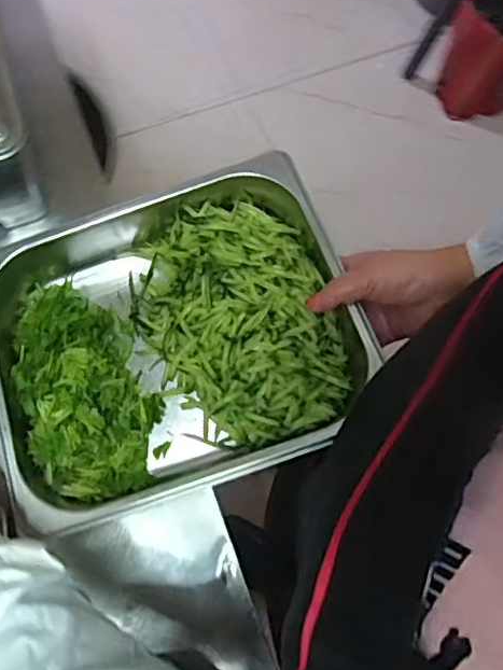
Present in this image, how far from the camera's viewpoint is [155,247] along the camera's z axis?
0.61 metres

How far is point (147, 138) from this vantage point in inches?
56.92

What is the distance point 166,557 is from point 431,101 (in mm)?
1457

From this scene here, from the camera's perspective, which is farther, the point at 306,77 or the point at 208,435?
the point at 306,77

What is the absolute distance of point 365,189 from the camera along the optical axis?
61.19 inches

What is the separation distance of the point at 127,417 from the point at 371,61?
1.46 meters

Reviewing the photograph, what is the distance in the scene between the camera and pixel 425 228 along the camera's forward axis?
5.099 ft

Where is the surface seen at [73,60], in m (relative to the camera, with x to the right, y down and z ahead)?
(-0.443, -0.688, 1.463)

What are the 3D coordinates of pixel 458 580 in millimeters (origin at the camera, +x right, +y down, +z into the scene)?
(66, 79, 229)

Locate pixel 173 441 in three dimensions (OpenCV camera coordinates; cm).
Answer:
(-7.2, 9.3, 57.4)

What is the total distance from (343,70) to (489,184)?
1.571 ft

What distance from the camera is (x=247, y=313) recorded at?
0.56 m

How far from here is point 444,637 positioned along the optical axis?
0.22 meters

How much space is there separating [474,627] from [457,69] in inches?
62.16

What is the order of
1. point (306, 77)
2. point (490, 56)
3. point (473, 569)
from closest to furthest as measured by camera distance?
point (473, 569)
point (490, 56)
point (306, 77)

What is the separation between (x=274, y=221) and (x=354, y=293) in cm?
12.8

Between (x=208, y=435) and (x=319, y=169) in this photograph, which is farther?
(x=319, y=169)

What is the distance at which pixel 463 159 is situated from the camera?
1.58 meters

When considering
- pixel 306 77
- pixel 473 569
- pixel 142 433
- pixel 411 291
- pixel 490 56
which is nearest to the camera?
pixel 473 569

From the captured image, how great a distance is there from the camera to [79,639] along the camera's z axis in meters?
0.35

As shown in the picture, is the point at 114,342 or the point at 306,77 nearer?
the point at 114,342

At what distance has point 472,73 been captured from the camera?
1.54 m

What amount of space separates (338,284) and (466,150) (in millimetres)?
1238
